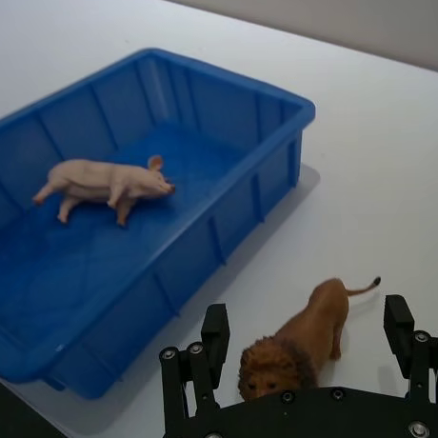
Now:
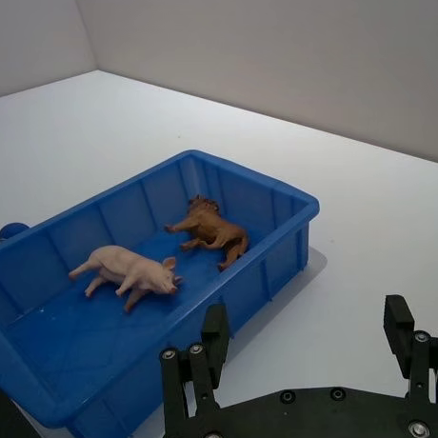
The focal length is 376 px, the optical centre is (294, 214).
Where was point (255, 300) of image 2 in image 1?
[247, 221]
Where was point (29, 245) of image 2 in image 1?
out of view
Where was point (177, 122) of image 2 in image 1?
[125, 22]
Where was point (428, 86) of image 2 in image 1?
out of view
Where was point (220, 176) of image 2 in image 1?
[190, 80]
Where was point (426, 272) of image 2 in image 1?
[427, 185]
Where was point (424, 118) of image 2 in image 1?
[416, 16]
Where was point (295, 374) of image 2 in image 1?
[299, 298]
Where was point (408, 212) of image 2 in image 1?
[402, 122]
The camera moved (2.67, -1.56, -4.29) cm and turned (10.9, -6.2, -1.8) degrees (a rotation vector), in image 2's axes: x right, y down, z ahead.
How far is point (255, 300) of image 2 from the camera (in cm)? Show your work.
In image 1: (247, 221)
Lens distortion: small
Corrected for the turn = (247, 221) rotated by (-10.9, 6.2, 1.8) degrees = (286, 293)
Disparity in x = 286 - 255 = 31 px
Pixels from centre = 286 - 294 = -8 px
Depth = (focal length × move right - pixels from centre × move ahead) / disparity = (376 × 2.67 - (-8) × (-4.29)) / 31 = (1003.92 - 34.32) / 31 = 969.6 / 31 = 31.3 cm
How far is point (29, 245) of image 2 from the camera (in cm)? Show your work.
In image 1: out of view, so can't triangulate
Estimated depth ≈ 30.7 cm
